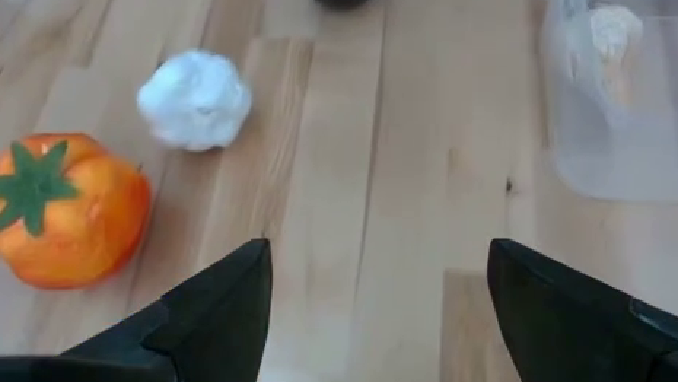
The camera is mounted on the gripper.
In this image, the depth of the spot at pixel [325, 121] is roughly 11.2 in.
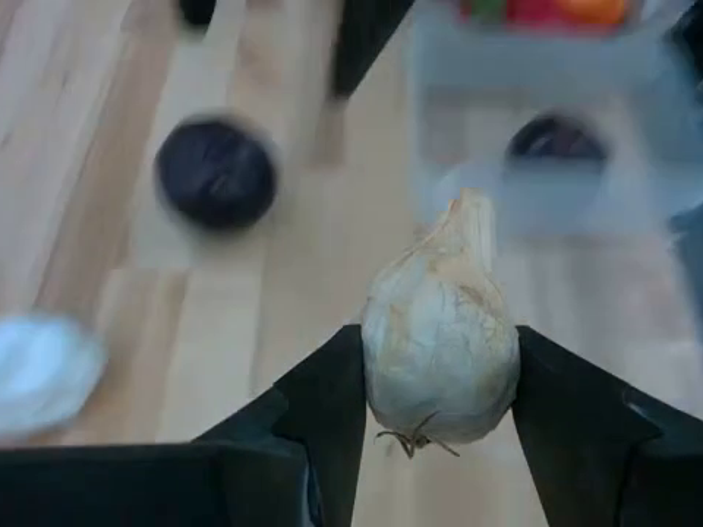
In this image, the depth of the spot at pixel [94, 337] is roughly 10.6 in.
